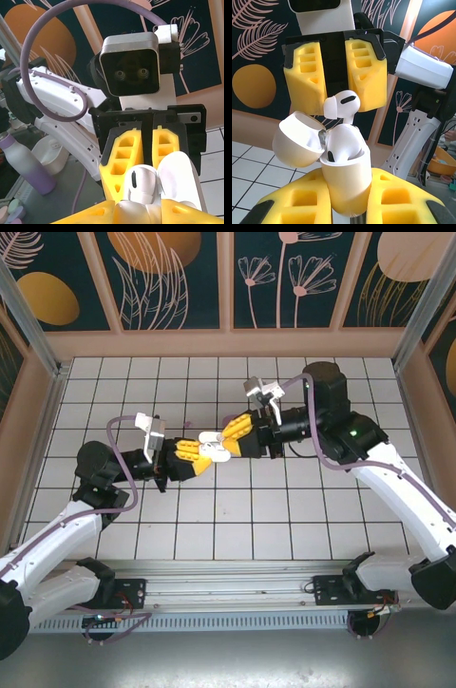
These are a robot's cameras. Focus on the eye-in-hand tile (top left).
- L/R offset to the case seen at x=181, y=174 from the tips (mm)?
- 22 millimetres to the right
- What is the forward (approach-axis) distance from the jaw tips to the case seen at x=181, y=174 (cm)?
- about 2 centimetres
